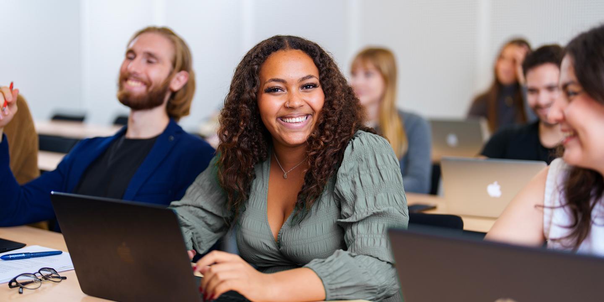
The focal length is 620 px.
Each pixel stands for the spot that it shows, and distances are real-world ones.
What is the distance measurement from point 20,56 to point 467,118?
6.18m

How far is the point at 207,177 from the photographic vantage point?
2.07 m

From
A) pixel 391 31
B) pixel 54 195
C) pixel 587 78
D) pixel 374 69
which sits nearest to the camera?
pixel 587 78

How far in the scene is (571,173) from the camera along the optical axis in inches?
54.6

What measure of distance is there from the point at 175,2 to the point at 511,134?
627 centimetres

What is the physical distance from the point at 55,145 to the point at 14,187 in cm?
194

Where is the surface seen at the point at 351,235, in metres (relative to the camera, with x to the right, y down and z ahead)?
(0.13, 0.23, 1.65)

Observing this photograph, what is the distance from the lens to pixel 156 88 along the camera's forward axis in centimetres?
265

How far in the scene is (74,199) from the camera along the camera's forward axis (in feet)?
4.68

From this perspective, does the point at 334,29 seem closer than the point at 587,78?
No

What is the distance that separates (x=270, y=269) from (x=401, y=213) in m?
0.49

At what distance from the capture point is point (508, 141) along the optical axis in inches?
129

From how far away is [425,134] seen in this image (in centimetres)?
376

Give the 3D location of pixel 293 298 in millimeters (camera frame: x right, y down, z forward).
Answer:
(-19, 339, 1418)

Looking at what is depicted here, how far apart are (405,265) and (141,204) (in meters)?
0.58

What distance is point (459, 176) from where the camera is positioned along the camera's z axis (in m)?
2.65

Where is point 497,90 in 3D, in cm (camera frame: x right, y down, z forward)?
(167, -52, 529)

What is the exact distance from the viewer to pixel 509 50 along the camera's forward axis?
5219mm

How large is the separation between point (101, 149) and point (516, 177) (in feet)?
5.75

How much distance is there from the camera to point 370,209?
1628mm

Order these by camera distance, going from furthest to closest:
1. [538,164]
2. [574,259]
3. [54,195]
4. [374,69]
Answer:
[374,69]
[538,164]
[54,195]
[574,259]

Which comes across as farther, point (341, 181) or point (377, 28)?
point (377, 28)

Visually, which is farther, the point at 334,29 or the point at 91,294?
the point at 334,29
